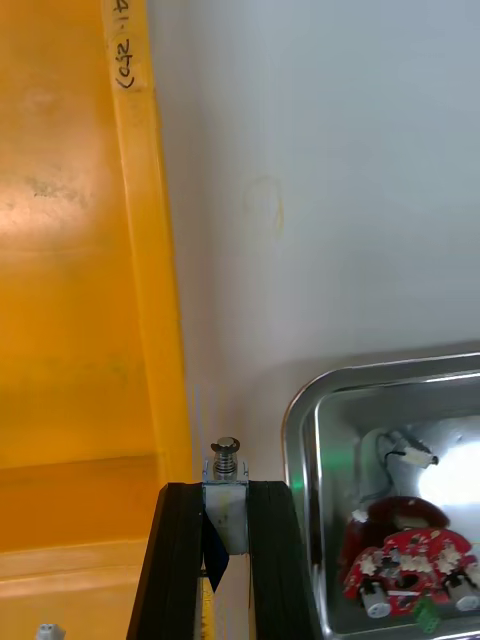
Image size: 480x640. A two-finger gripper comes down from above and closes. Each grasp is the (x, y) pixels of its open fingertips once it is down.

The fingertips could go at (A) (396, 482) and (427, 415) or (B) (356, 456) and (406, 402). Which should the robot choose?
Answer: A

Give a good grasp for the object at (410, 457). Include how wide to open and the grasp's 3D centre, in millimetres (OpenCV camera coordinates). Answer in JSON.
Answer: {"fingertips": [[400, 470], [420, 428]], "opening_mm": 33, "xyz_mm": [120, 93, 260]}

